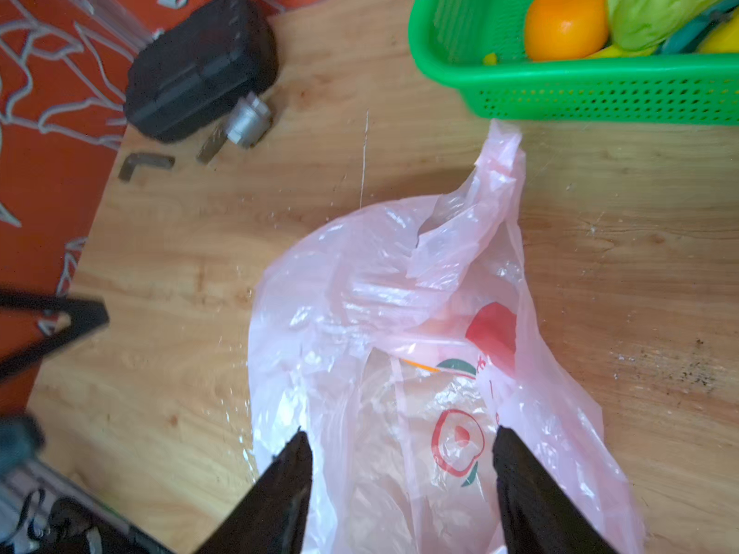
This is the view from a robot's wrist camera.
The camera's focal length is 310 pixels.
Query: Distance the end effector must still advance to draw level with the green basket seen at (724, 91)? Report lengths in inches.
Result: 7.2 in
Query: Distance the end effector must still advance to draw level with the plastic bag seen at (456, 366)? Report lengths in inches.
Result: 4.7 in
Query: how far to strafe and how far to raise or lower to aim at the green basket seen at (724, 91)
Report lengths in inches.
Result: right by 8.6 in / up by 3.8 in
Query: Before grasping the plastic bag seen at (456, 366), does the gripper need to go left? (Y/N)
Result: N
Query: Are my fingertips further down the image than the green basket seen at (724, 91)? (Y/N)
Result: Y
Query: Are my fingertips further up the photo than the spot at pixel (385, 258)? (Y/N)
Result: N
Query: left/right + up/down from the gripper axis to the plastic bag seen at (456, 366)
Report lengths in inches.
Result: right by 1.4 in / down by 3.1 in
